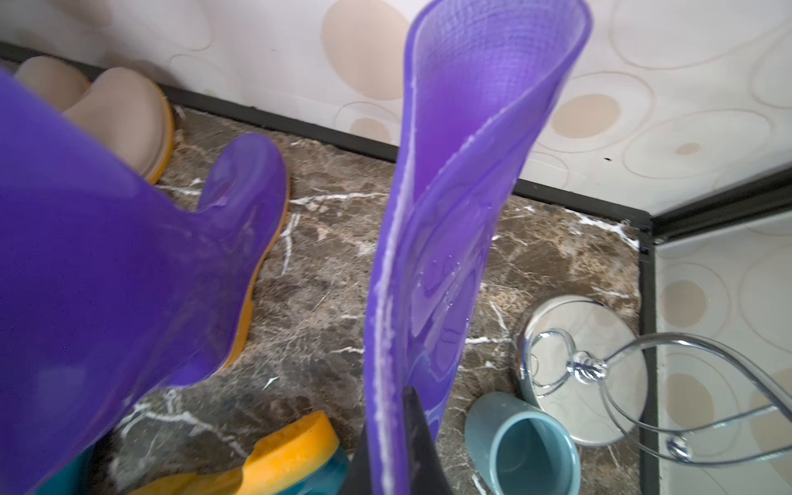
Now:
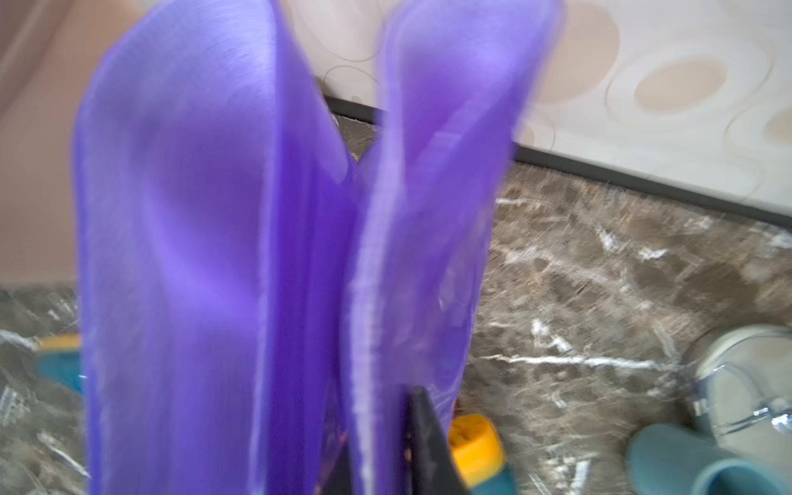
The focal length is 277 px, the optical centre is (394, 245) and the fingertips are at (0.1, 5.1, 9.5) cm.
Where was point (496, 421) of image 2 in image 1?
[345, 414]
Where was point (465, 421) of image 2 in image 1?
[304, 420]
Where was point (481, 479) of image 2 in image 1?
[304, 474]
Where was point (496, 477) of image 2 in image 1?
[322, 470]
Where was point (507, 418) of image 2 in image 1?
[357, 410]
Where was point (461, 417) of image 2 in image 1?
[305, 416]
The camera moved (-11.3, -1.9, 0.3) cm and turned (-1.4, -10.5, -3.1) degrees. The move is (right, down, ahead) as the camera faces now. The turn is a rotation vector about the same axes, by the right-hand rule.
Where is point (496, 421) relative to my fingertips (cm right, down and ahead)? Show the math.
Match in image 1: (345, 414)
Lens distortion: small
Without the rotation = (345, 414) rotated by (1.4, 10.5, 3.1) degrees = (388, 400)
Shift in x = 388 - 496 = -108 px
Pixels from centre = 388 - 394 = -6 px
Depth = (focal length * move right - pixels from centre * move ahead) / shift = (277 * (-11.3) - (-6) * 0.3) / (-108) = (-3130.1 - (-1.8)) / (-108) = -3128.3 / (-108) = 29.0 cm
Right of the camera ~ 10.8 cm
Down from the camera ~ 17.2 cm
Offset = (right, down, depth) - fingertips = (10.8, 17.2, 29.0) - (0.1, 5.1, 9.5) = (10.7, 12.1, 19.5) cm
Between the fingers? no
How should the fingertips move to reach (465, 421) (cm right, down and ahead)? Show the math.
Match in image 1: (304, 420)
Lens distortion: small
Without the rotation = (304, 420) rotated by (1.4, 10.5, 3.1) degrees = (350, 400)
Shift in x = 350 - 465 = -115 px
Pixels from centre = 350 - 394 = -44 px
Depth = (focal length * move right - pixels from centre * move ahead) / shift = (277 * (-11.3) - (-44) * 0.3) / (-115) = (-3130.1 - (-13.2)) / (-115) = -3116.9 / (-115) = 27.1 cm
Right of the camera ~ 6.9 cm
Down from the camera ~ 16.0 cm
Offset = (right, down, depth) - fingertips = (6.9, 16.0, 27.1) - (0.1, 5.1, 9.5) = (6.8, 10.9, 17.6) cm
Between the fingers? no
